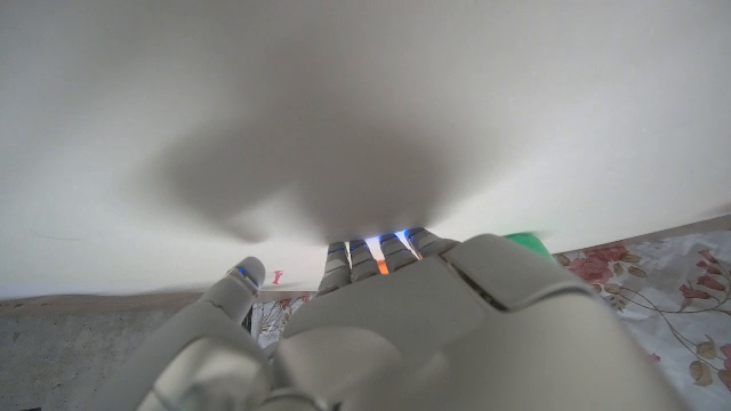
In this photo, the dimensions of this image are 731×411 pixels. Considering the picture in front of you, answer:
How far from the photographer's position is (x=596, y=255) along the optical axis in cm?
45.9

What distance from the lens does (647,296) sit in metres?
0.404

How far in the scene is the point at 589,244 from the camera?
0.288 meters

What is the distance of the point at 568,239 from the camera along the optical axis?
254mm

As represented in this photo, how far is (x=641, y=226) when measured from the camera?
0.234 m

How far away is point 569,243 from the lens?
274 mm

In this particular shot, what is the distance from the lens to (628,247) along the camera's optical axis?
1.449 feet

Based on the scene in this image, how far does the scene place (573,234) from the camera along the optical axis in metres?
0.239

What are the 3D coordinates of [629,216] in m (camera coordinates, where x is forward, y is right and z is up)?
(0.204, 0.216, -0.004)

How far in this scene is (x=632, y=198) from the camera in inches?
6.53
